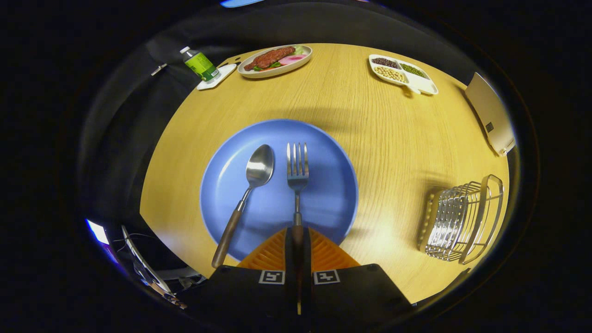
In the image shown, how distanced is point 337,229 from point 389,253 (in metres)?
0.078

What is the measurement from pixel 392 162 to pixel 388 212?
7.2 centimetres

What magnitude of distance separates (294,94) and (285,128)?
10.4 centimetres

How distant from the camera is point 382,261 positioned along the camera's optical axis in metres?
0.128

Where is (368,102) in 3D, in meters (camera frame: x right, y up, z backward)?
(0.112, 0.131, -0.202)

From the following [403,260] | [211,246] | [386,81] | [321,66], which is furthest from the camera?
[321,66]

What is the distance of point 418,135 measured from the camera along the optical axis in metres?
0.168

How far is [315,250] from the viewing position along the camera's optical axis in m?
0.099

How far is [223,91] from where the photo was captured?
29.9cm

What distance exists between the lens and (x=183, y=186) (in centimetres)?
22.4

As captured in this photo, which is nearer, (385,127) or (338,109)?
(385,127)

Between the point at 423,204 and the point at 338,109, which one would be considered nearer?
the point at 423,204

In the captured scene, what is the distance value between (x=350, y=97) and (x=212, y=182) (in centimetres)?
26.1

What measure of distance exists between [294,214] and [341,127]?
0.144 meters

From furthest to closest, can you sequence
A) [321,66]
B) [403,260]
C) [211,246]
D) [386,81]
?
[321,66] → [386,81] → [211,246] → [403,260]

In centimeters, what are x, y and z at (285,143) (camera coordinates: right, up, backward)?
(-1.8, 4.4, -19.5)

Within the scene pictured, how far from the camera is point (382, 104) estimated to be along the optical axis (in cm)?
19.6

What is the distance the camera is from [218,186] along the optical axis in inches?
7.60

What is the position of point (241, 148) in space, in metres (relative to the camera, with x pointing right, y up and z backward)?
(-0.083, 0.040, -0.201)

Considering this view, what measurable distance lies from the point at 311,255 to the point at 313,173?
0.107 meters

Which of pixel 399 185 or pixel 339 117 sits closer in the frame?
pixel 399 185

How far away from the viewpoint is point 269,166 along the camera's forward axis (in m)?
0.184

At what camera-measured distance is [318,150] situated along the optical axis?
18.2 centimetres
